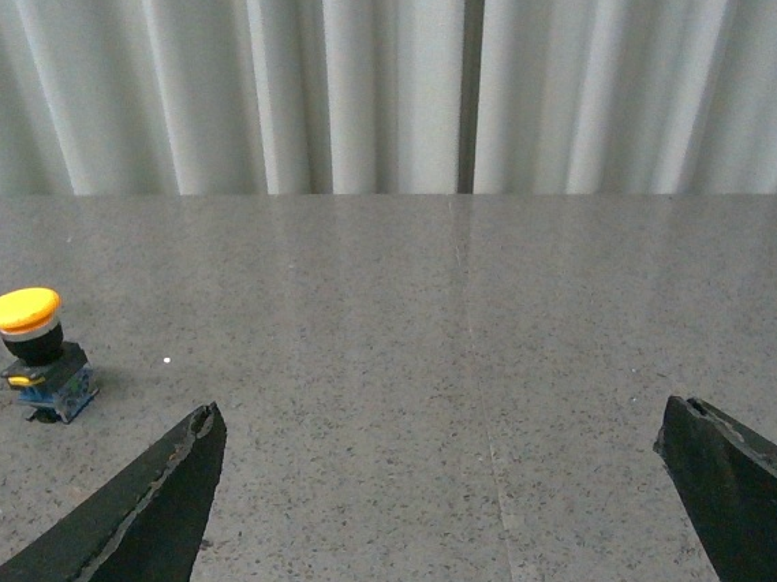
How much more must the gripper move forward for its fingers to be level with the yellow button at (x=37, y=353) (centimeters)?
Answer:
17.5 cm in the pointing direction.
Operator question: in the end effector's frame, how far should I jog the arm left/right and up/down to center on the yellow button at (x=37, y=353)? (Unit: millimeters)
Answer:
You'd move 207 mm left and 114 mm down.
